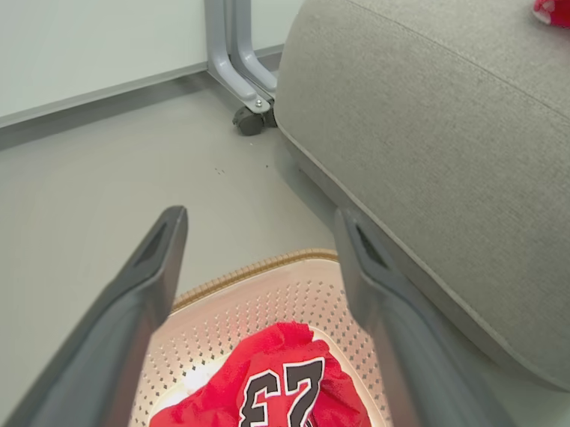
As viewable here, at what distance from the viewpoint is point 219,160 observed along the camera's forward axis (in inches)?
27.25

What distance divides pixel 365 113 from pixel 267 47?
1.755ft

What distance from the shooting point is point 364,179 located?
1.541 ft

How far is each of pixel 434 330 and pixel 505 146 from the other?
0.317 m

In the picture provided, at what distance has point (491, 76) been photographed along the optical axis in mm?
340

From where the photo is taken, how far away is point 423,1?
15.78 inches

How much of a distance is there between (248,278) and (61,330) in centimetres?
28.0

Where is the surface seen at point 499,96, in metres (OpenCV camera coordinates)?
(0.189, -0.104, 0.334)

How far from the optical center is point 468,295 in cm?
41.3

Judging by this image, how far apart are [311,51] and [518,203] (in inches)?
11.68

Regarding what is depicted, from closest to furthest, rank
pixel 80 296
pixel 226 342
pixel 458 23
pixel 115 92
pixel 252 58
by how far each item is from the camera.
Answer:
pixel 458 23
pixel 226 342
pixel 80 296
pixel 115 92
pixel 252 58

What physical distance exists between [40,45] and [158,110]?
254 millimetres

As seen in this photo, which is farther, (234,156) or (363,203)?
(234,156)

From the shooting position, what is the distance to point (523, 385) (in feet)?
1.615

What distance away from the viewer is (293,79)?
0.519 metres

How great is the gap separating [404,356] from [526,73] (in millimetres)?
356

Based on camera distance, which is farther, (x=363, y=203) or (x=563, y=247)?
(x=363, y=203)

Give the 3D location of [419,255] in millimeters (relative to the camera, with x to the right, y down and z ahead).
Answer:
(157, 48, 447)

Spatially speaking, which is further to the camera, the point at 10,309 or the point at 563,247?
the point at 10,309

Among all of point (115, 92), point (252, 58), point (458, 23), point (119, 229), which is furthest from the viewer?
point (252, 58)

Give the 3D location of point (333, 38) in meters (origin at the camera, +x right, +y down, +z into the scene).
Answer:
(0.060, -0.213, 0.444)

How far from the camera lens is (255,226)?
0.604 meters

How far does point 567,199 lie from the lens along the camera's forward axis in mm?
308
